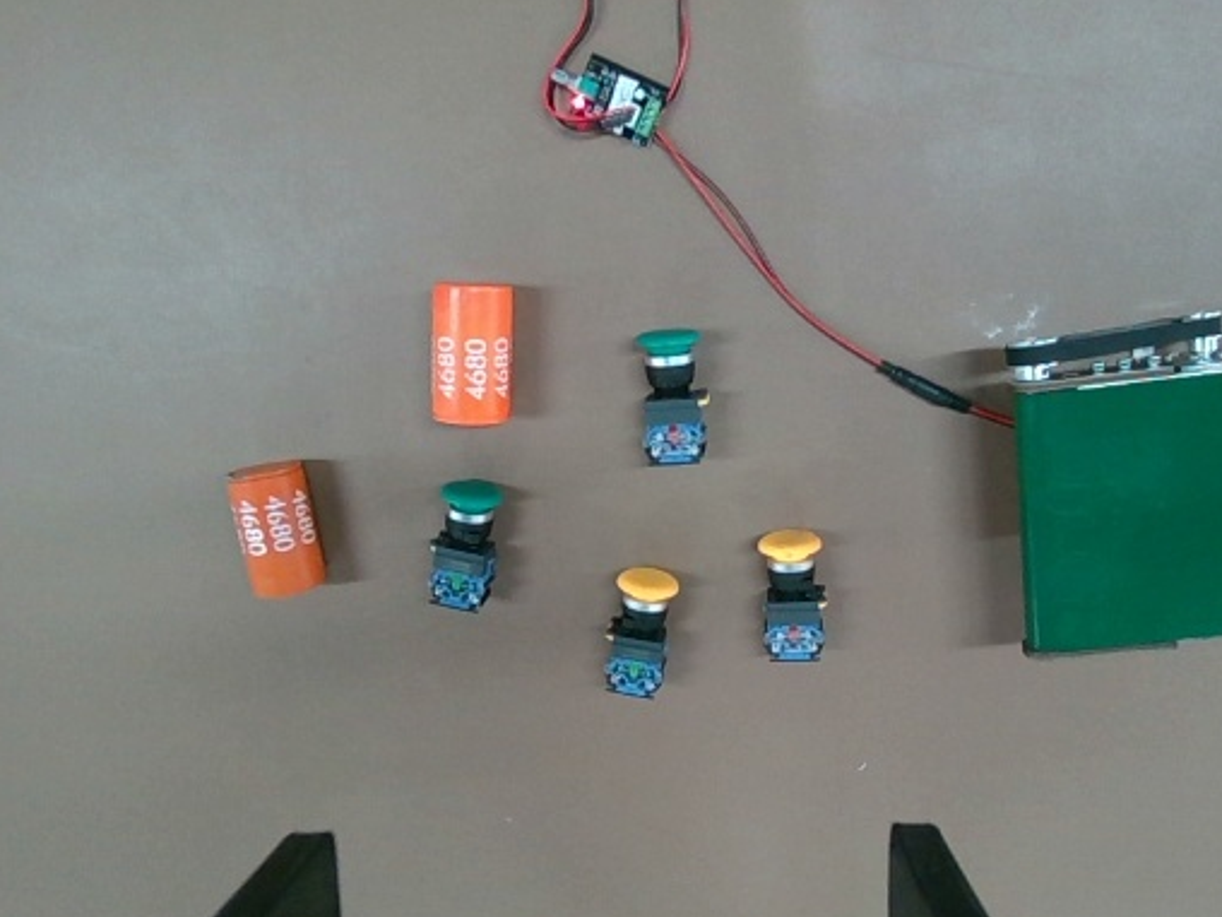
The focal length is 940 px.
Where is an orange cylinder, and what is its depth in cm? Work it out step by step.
Pixel: (470, 316)
Opposite edges: (468, 425), (473, 285)
Size in the image = sqrt((473 - 468)^2 + (425 - 285)^2) = 140 px
Physical size ≈ 8.0 cm
Distance from the camera = focal length * physical size / size in the image = 940 * 8.0 / 140 = 53.7 cm
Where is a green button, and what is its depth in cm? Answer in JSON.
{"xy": [470, 497], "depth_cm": 57.4}
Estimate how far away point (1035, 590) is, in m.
0.520
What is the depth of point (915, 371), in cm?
56.2
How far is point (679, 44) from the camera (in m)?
0.526
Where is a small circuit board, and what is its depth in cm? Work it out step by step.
Pixel: (631, 102)
Opposite edges: (578, 79), (657, 119)
Size in the image = sqrt((657 - 578)^2 + (119 - 79)^2) = 89 px
Physical size ≈ 5.0 cm
Distance from the camera = focal length * physical size / size in the image = 940 * 5.0 / 89 = 52.8 cm
